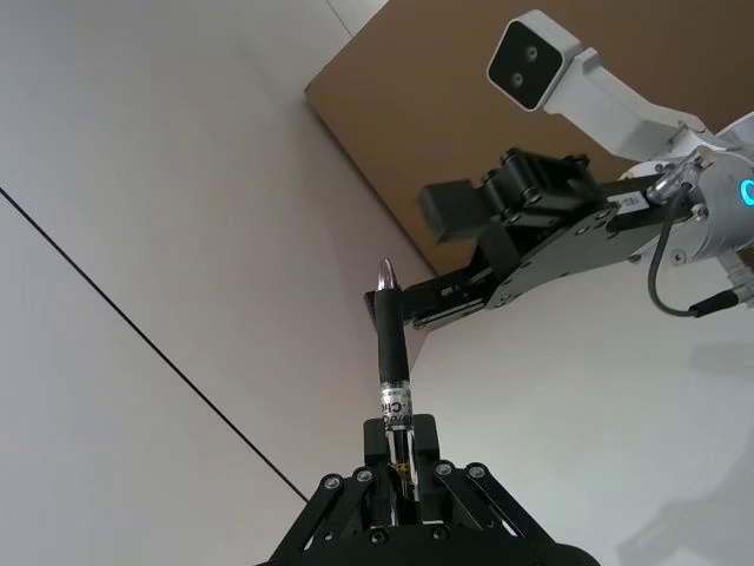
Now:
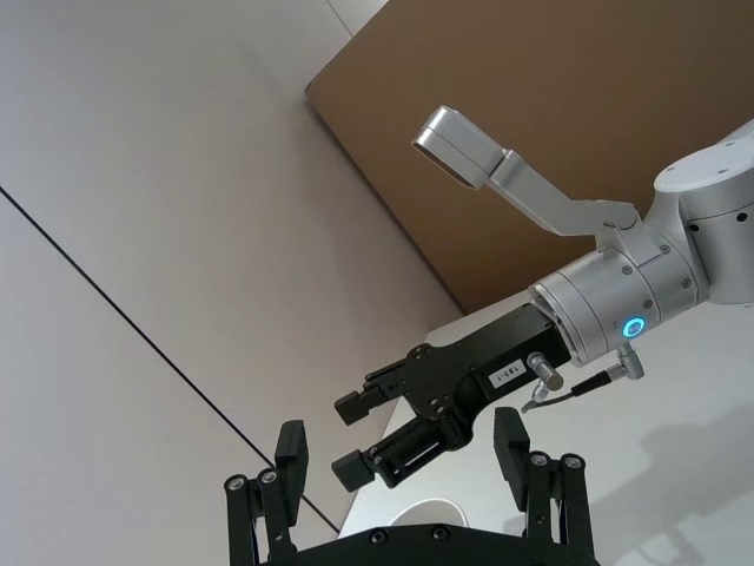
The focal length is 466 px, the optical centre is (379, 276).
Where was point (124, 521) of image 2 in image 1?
[125, 523]
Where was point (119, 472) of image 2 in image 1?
[120, 474]
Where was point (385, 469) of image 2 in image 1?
moved
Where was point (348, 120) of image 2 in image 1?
[348, 121]
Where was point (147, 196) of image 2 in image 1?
[147, 197]
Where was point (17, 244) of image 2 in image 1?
[16, 245]
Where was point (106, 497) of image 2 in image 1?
[107, 498]
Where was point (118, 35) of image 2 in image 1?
[118, 36]
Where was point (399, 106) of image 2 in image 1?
[400, 106]
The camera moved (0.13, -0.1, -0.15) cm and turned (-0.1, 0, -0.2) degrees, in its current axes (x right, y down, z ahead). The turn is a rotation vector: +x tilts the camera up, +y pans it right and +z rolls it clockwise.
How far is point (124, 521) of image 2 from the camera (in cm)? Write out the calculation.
In image 1: (125, 523)
Lens distortion: small
Without the rotation = (125, 523) rotated by (0.1, 0, 0.2) degrees = (124, 521)
Disparity in x = 124 - 124 = 0 px, too small to triangulate
Depth by eye ≈ 41.8 cm
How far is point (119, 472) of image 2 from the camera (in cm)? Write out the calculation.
In image 1: (120, 474)
Lens distortion: small
Without the rotation = (120, 474) rotated by (0.1, 0, 0.2) degrees = (120, 472)
Disparity in x = 120 - 119 = 1 px, too small to triangulate
Depth by eye ≈ 43.2 cm
